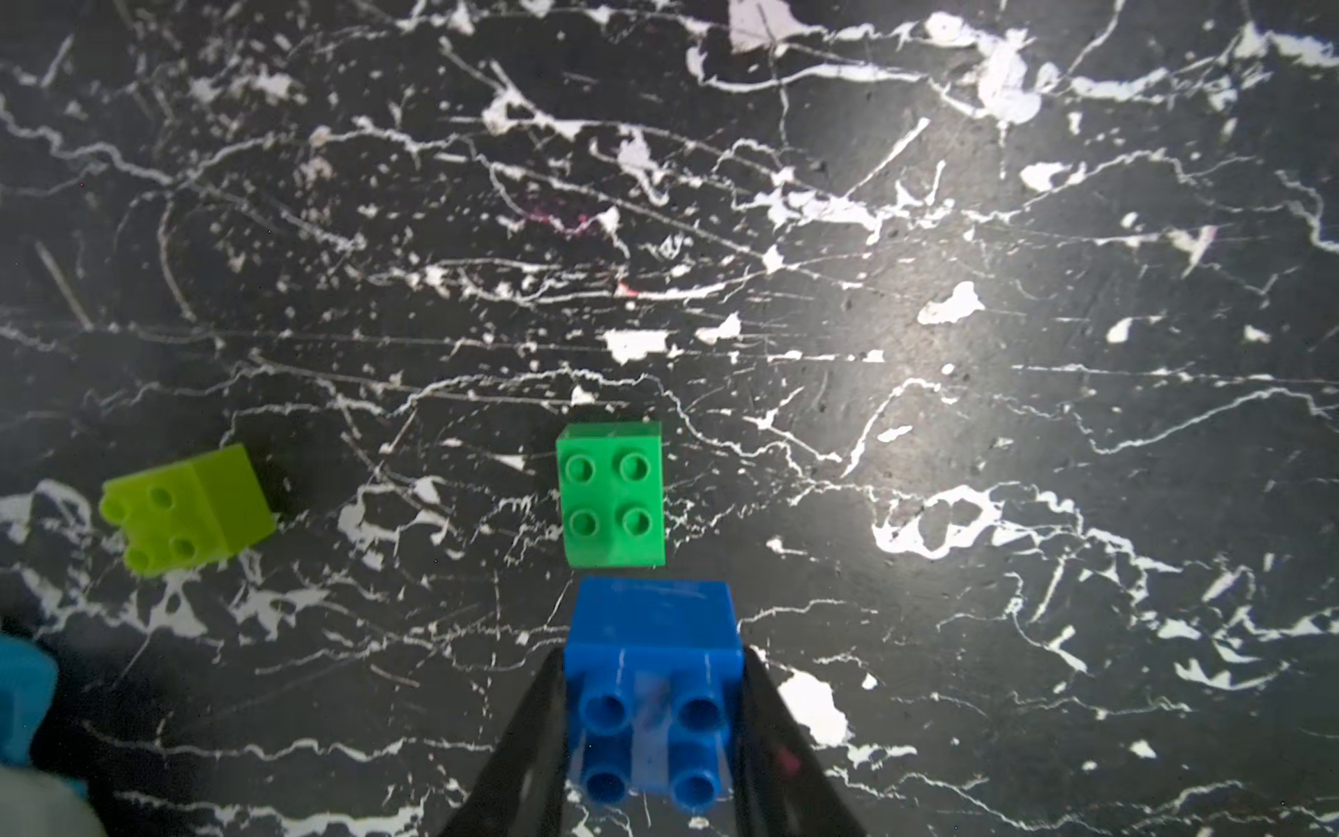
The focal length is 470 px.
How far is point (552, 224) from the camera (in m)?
0.145
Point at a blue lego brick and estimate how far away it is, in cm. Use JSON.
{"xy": [653, 658], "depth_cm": 8.4}
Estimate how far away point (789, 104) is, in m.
0.137
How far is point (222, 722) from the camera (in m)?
0.188
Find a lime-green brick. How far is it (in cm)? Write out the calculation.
Location: (188, 510)
Edges: (172, 464), (200, 564)
Apparent size = √((200 − 172)² + (564 − 464)²) = 104 px
Actual size ≈ 3.1 cm
Distance from the camera = focal length × actual size / apparent size = 470 × 3.1 / 104 = 14.0 cm
